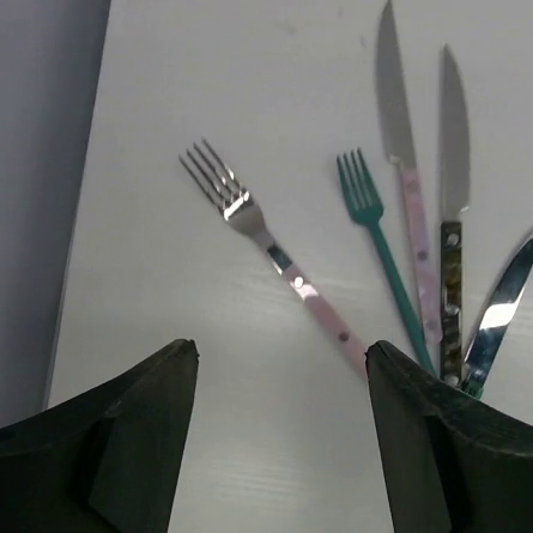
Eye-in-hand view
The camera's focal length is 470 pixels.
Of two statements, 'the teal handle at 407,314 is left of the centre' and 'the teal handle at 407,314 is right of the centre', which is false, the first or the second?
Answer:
The first.
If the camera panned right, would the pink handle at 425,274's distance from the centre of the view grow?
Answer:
No.
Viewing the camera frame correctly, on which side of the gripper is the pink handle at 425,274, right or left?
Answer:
Right.
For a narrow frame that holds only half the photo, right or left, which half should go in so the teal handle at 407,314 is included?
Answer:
Right.
